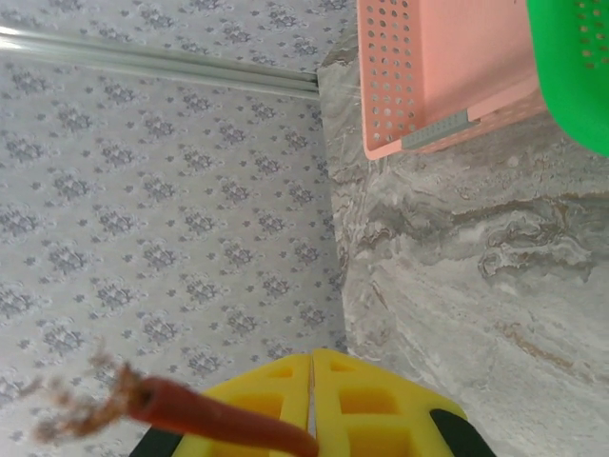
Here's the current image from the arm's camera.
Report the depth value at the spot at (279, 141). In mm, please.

The camera is 737 millimetres from the spot at (279, 141).

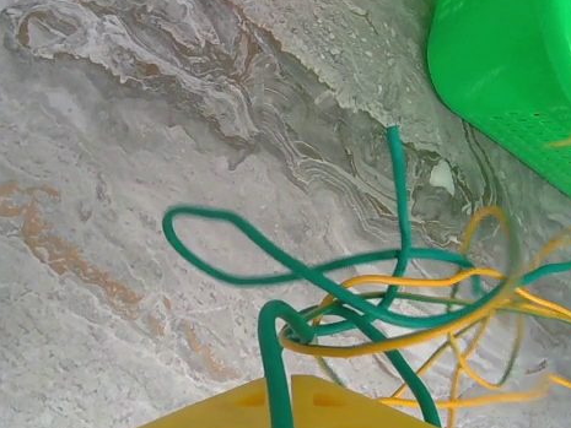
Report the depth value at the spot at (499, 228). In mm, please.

The camera is 304 millimetres from the spot at (499, 228).

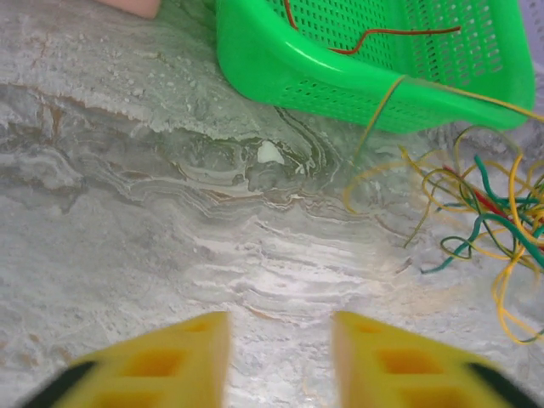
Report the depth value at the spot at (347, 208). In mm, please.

The camera is 267 millimetres from the spot at (347, 208).

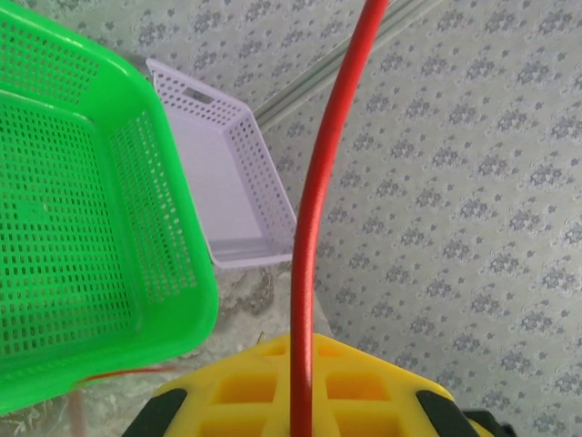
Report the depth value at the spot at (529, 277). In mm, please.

The camera is 648 millimetres from the spot at (529, 277).

